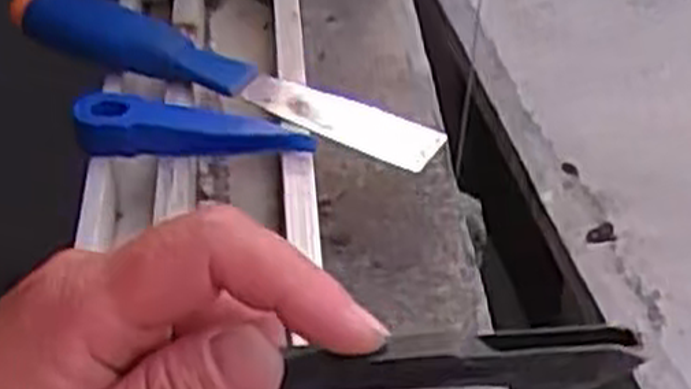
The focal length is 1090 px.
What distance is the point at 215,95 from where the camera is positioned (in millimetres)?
401

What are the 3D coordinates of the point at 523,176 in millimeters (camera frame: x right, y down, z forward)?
(466, -48, 2925)

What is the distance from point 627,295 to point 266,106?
2.40 meters

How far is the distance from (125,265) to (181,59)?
7.56 inches

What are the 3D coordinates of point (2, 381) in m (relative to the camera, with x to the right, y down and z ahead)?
(-0.072, 0.039, 0.224)

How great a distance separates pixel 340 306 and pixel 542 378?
44 mm

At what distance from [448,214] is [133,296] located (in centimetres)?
18.9

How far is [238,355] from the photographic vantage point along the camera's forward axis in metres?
0.23

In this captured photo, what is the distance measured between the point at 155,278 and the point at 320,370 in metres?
0.04

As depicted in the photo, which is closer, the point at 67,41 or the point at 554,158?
the point at 67,41

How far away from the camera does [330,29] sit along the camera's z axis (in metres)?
0.50

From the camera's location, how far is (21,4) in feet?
1.42

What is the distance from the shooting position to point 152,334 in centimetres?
23.5

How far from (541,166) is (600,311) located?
0.40 metres

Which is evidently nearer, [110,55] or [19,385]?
[19,385]

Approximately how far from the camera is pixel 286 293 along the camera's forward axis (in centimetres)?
22.9

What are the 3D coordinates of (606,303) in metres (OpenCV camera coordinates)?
(0.635, 0.266, 2.713)

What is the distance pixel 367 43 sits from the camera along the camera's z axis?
48.9 cm

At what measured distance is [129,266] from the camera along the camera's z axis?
0.23 m

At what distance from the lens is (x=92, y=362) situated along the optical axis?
228 millimetres

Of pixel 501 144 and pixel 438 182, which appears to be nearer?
pixel 438 182

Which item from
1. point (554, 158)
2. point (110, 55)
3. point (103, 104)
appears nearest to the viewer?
point (103, 104)

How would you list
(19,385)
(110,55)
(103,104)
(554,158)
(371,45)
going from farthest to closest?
(554,158), (371,45), (110,55), (103,104), (19,385)
